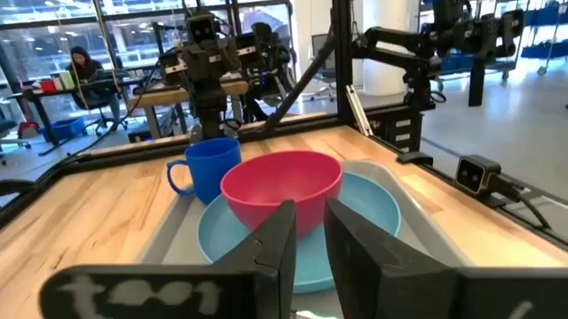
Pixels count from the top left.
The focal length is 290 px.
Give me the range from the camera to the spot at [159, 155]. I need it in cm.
72.9 cm.
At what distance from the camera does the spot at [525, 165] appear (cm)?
221.6 cm.
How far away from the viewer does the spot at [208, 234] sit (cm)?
35.5 cm.
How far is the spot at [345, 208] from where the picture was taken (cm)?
9.5 cm.
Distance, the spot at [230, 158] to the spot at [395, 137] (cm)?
62.0 cm.
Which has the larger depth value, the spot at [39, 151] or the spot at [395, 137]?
The spot at [39, 151].
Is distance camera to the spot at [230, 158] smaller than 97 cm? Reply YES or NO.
YES.
